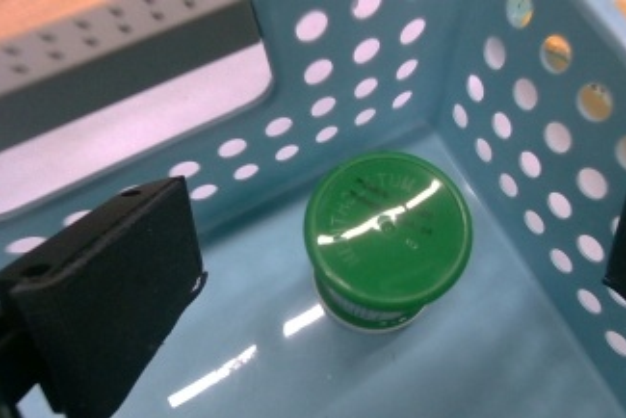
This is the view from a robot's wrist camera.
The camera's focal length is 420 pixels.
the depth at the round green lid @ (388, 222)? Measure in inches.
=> 4 inches.
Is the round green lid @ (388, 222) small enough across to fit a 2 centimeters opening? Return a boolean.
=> False
